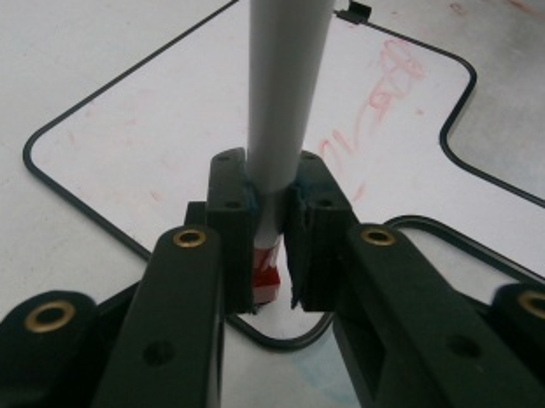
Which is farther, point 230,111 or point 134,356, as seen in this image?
point 230,111

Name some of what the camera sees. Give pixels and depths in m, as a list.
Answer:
- grey-barrelled marker [284, 102]: 0.078 m

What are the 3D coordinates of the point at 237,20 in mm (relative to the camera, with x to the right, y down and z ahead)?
(-23, -121, 248)

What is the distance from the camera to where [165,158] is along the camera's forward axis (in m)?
0.176

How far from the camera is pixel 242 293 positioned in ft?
0.275

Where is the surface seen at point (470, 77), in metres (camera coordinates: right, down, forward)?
(0.112, -0.072, 0.225)

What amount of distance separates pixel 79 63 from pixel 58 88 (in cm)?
2.4

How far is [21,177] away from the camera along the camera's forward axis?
0.545 ft

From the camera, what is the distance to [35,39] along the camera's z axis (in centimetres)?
22.6

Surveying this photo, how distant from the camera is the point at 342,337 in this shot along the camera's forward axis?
84 mm

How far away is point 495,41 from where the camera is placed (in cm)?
25.7

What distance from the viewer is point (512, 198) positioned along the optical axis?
17.8 cm

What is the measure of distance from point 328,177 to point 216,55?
0.520 ft

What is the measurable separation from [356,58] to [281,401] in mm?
191

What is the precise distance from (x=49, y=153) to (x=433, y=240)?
17.8 cm

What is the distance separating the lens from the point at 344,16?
253 millimetres

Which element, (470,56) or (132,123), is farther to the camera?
(470,56)

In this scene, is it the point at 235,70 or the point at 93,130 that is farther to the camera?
the point at 235,70
